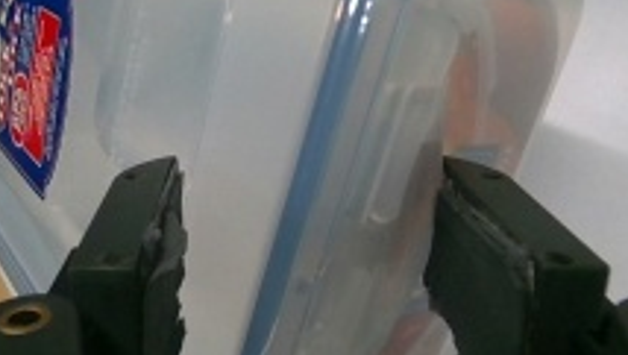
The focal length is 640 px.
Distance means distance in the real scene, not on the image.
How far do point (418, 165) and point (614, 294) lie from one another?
0.080 metres

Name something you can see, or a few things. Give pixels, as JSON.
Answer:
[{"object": "container", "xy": [218, 10]}]

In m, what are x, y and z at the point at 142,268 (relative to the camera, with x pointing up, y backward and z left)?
(-0.010, -0.070, 0.019)

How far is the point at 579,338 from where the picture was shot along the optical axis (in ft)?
0.240

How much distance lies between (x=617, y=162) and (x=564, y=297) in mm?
102

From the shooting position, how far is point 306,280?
0.085 m

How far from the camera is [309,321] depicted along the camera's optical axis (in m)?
0.089

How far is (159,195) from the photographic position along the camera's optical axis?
0.084 metres

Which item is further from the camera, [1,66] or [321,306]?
[1,66]

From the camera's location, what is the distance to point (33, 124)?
18.9cm

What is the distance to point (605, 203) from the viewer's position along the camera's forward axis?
0.521 ft

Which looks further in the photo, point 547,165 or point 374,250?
point 547,165

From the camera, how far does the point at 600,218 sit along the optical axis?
158 millimetres

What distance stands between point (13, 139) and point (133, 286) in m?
0.156

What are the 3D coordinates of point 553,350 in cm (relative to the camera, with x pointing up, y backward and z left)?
(-1.9, -7.4, -2.6)

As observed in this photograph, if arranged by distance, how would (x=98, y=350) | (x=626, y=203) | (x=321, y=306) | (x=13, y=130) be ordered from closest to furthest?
(x=98, y=350)
(x=321, y=306)
(x=626, y=203)
(x=13, y=130)

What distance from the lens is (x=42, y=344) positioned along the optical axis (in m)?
0.060

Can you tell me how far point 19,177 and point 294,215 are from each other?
5.96 inches
